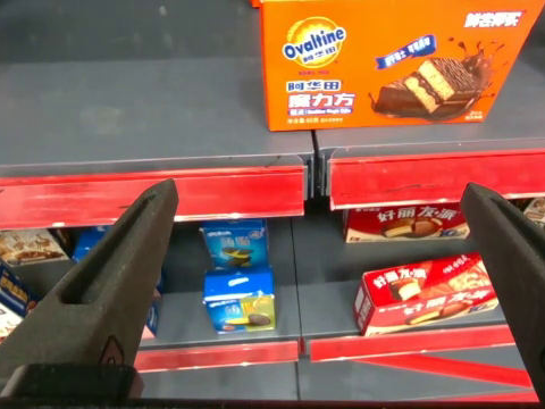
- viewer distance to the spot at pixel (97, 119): 31.6 cm
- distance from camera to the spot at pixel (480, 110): 28.5 cm
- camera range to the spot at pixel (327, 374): 72.2 cm
